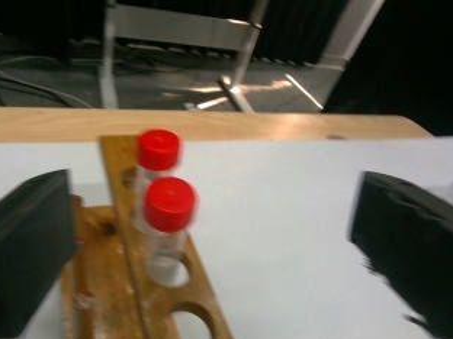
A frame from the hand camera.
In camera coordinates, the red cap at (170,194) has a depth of 0.120m.
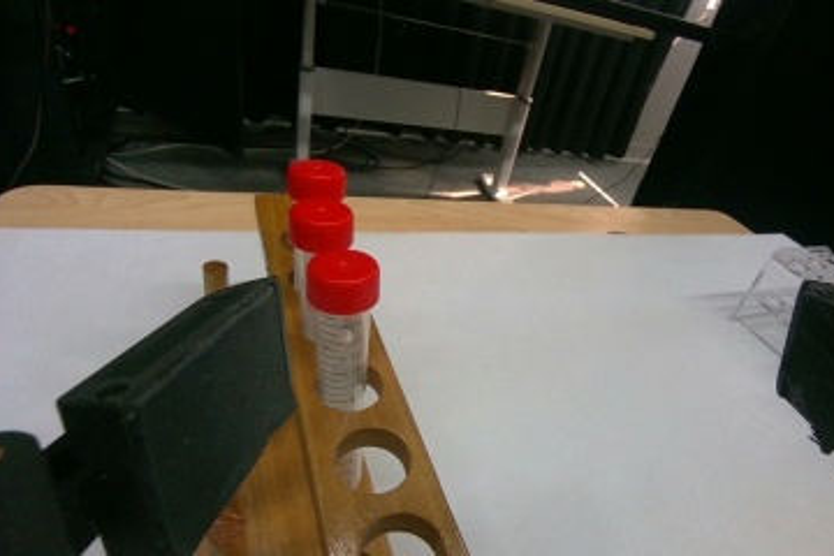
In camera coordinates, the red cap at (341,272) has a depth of 0.143m.
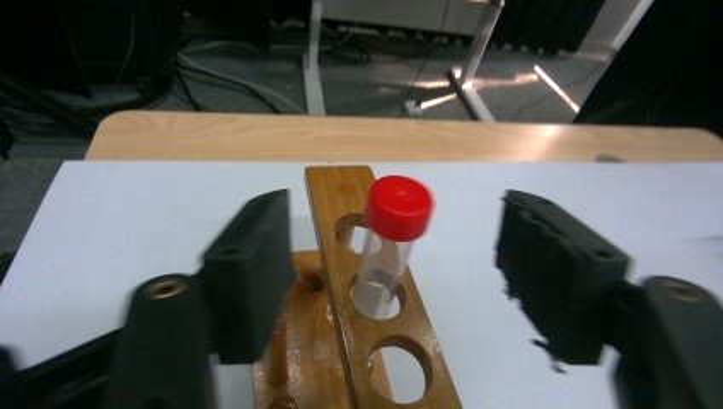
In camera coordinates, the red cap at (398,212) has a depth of 0.109m.
